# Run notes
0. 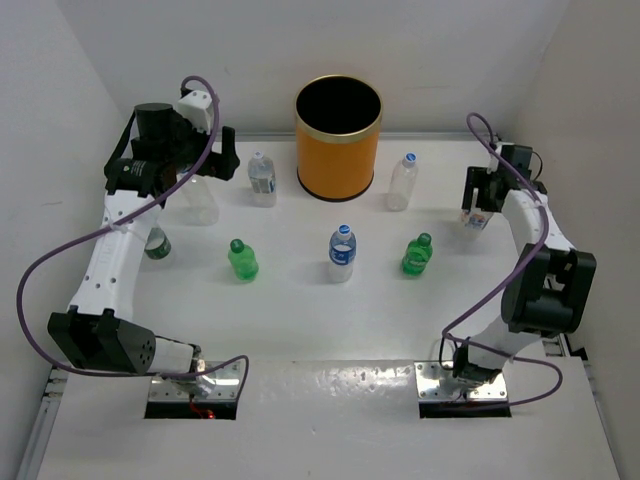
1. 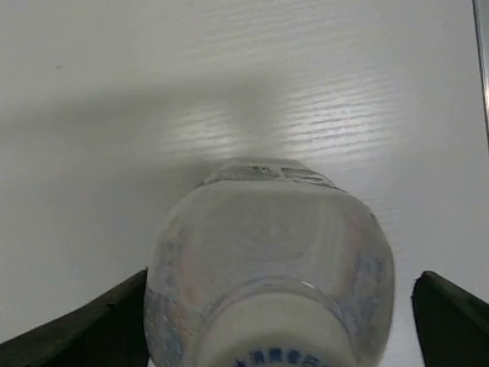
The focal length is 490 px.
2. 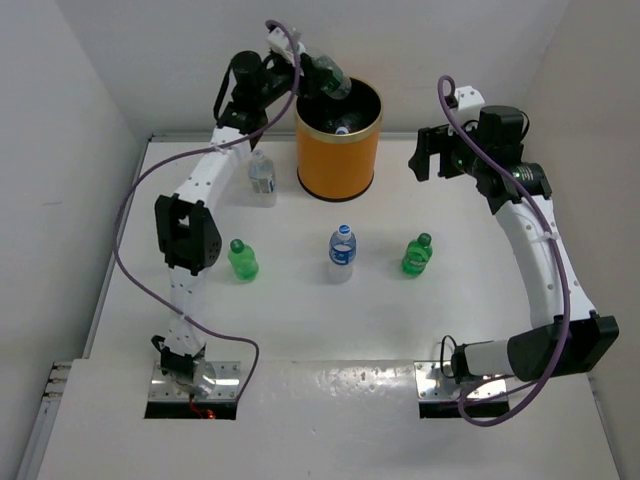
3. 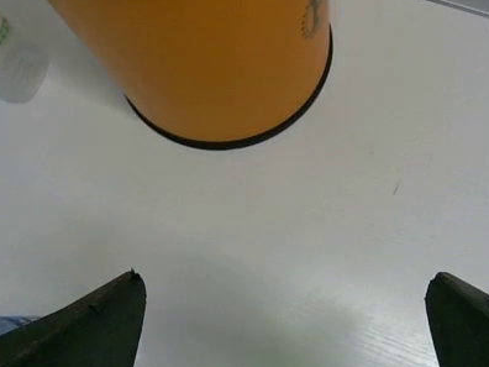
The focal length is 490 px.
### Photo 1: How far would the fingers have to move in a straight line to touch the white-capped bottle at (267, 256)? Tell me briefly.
My estimate: 2 in.

